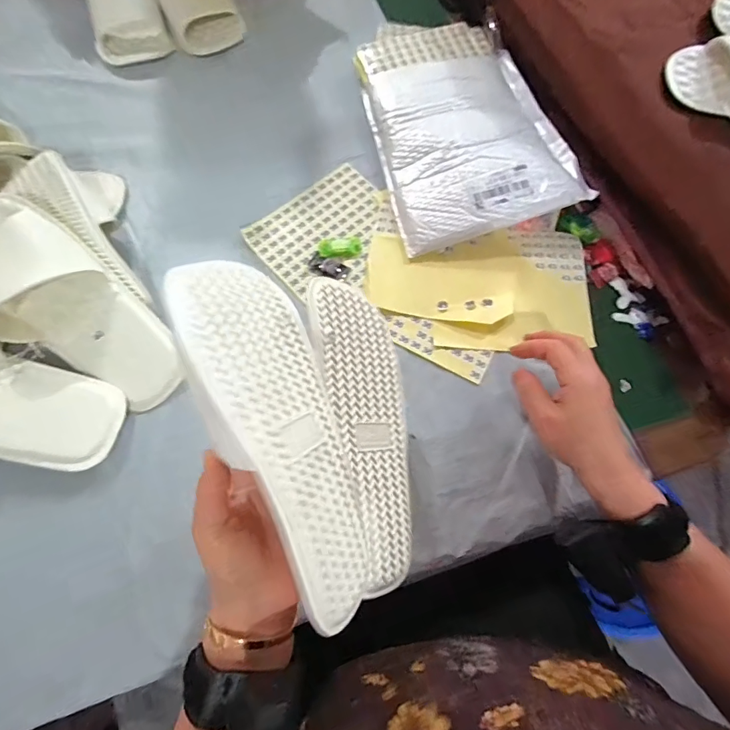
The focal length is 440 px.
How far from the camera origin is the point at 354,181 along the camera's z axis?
1.802 feet

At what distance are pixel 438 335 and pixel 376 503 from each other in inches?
8.51

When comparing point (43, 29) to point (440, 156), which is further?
point (43, 29)

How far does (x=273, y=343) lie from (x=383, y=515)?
0.15 metres

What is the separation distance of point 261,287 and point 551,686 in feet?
1.09

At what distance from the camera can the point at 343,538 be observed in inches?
10.62

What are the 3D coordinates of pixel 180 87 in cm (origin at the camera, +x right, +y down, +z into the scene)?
(-25.3, -38.2, 60.2)

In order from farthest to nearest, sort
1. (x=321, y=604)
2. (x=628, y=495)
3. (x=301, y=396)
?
(x=628, y=495)
(x=301, y=396)
(x=321, y=604)

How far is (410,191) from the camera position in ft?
1.74

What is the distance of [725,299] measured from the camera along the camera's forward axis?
405mm

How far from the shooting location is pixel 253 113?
58.7cm

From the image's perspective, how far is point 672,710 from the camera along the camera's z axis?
30.5cm

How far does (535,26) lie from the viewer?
1.735 feet

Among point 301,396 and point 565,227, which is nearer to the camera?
point 301,396

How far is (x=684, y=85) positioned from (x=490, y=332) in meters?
0.33

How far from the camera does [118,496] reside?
16.37 inches

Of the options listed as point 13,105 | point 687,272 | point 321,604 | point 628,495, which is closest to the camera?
point 321,604

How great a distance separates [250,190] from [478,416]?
39.6cm

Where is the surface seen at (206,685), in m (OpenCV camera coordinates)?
(-0.098, 0.199, 0.272)

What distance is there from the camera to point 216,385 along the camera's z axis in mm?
227

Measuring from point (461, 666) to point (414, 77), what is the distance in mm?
655

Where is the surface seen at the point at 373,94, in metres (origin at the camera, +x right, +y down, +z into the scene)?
(0.011, -0.358, 0.581)

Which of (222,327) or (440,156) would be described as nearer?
(222,327)
